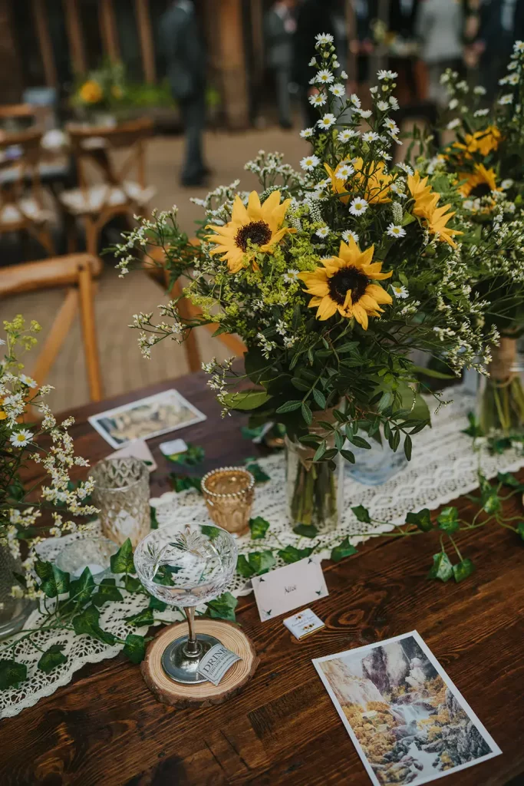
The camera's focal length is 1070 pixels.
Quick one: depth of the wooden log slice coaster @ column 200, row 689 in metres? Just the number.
0.949

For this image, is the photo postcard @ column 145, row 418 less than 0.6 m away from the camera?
nope

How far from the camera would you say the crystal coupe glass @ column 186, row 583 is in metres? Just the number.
0.925

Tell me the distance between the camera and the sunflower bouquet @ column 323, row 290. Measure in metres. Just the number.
0.946

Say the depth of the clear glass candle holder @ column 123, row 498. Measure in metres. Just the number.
1.087

